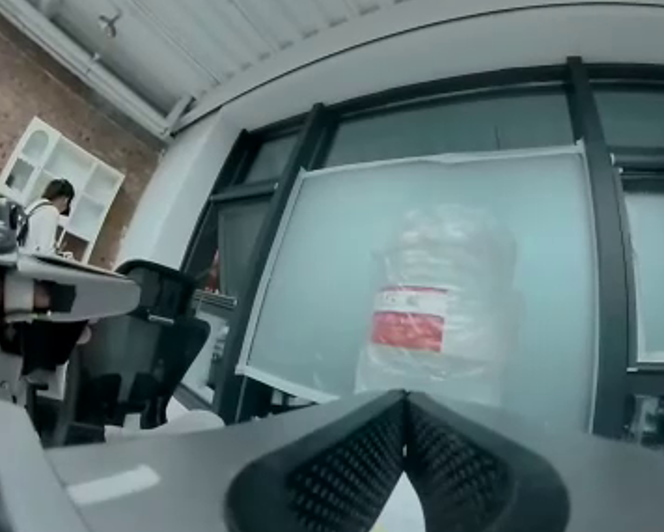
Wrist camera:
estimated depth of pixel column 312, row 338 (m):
1.35
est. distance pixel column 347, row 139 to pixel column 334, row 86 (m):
0.37
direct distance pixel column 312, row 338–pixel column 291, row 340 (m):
0.13
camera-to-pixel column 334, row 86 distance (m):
1.70
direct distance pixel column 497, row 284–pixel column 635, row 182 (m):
0.97
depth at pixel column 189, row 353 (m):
1.03
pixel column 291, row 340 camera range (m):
1.41
